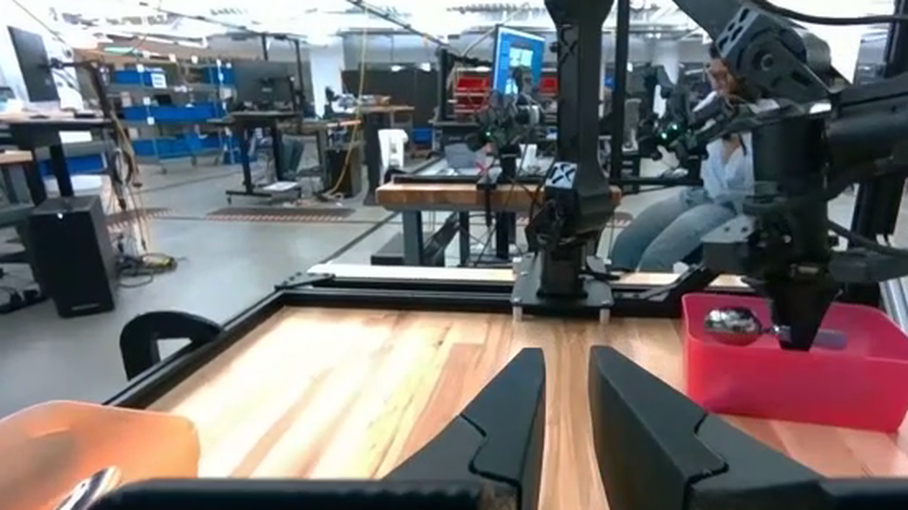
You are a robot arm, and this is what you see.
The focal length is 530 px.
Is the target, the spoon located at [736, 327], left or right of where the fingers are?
Looks like right.

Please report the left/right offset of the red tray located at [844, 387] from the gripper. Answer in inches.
Best guess: 9.8 in right.

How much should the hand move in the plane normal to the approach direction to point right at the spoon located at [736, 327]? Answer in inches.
The gripper should go 7.3 in right and 6.0 in down.

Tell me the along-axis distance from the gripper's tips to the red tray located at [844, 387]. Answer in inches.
10.8 in more.

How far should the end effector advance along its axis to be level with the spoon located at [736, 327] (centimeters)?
34.9 cm more.

